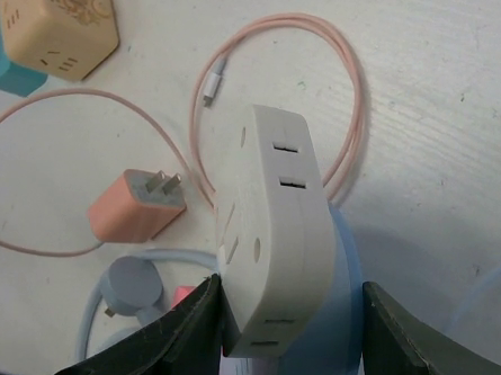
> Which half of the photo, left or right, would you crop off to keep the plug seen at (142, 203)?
Right
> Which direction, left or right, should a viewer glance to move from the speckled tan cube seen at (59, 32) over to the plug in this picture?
Right
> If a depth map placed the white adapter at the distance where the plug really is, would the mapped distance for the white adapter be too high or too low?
Too high
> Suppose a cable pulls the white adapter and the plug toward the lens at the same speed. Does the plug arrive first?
No
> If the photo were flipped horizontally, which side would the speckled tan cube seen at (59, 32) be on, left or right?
Right
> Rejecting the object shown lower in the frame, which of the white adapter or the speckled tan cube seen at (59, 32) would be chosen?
The speckled tan cube
